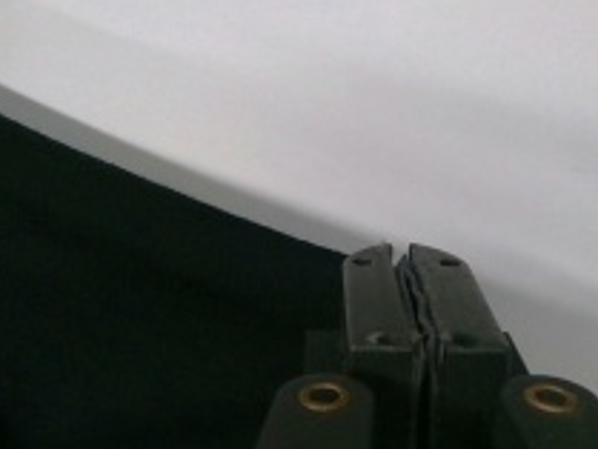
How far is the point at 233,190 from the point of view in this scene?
207mm

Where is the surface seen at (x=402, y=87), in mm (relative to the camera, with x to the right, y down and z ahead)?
(35, -46, 208)

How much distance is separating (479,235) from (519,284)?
0.060 ft

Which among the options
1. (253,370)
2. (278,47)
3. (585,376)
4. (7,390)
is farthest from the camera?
(278,47)

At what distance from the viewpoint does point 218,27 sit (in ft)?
0.797

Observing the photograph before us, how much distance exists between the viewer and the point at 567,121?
0.186 meters

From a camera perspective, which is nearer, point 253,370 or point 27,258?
point 253,370

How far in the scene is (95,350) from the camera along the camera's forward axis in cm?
19.5

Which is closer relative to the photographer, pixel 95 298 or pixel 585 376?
pixel 585 376

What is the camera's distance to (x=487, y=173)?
0.185 m

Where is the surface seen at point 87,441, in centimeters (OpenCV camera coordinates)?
(-6.2, 6.4, 18.3)

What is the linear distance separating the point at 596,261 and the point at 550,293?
0.051 feet

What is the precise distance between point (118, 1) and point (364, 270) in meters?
0.208

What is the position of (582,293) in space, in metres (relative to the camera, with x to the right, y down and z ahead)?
(0.076, 0.018, 0.162)

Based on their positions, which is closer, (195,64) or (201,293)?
(201,293)

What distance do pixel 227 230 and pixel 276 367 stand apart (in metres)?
0.047

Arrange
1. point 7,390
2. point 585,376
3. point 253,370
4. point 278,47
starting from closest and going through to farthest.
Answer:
point 585,376 < point 253,370 < point 7,390 < point 278,47

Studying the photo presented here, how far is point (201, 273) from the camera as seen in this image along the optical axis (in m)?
0.192

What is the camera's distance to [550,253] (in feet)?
0.556

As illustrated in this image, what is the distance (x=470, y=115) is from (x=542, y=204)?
0.038 meters

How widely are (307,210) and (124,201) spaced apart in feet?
0.206

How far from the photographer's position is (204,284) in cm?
19.1

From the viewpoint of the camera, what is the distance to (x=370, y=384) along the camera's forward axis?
7.8 cm
